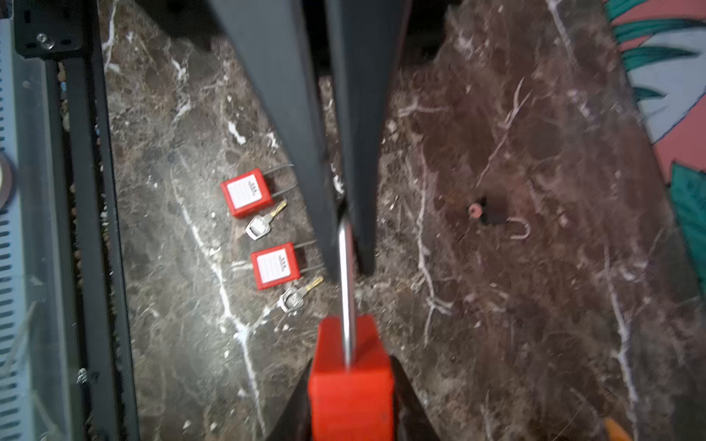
Input: For this image, determine the depth of the small silver key at <259, 225>. Tell me briefly.
Output: I'd say 290 millimetres.
Input: For this image, determine the depth of the spot at <394, 311>. Tell me briefly.
Output: I'd say 294 millimetres.
Input: For this image, determine the depth of the thin steel shackle at <346, 290>. Tell me briefly.
Output: I'd say 68 millimetres.
Input: For this image, determine the depth of the spot at <357, 165>. Tell me briefly.
Output: I'd say 62 millimetres.
